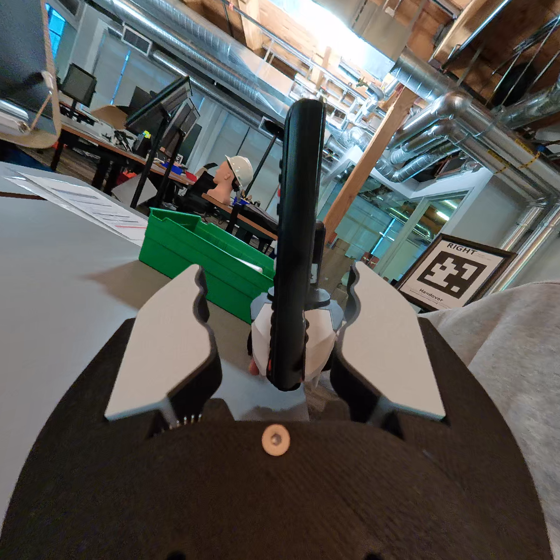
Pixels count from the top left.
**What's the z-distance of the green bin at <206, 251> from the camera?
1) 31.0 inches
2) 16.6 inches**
2

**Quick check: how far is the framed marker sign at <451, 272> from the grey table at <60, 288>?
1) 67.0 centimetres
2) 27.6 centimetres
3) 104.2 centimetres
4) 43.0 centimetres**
3

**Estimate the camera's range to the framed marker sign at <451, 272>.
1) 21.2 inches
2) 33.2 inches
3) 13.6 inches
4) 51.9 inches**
2

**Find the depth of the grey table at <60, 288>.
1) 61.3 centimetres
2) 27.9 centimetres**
2

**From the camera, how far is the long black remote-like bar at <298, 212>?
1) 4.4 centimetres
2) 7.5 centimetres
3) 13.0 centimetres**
3

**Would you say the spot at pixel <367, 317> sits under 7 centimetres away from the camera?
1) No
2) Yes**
1

